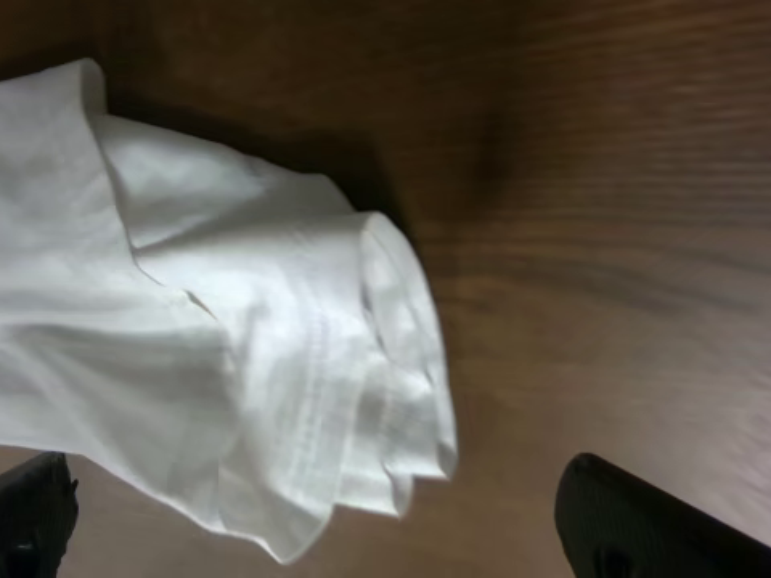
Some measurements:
| the white cloth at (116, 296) along-axis distance ahead of gripper | 9.8 cm |
| L/R of the white cloth w.r.t. gripper | left |
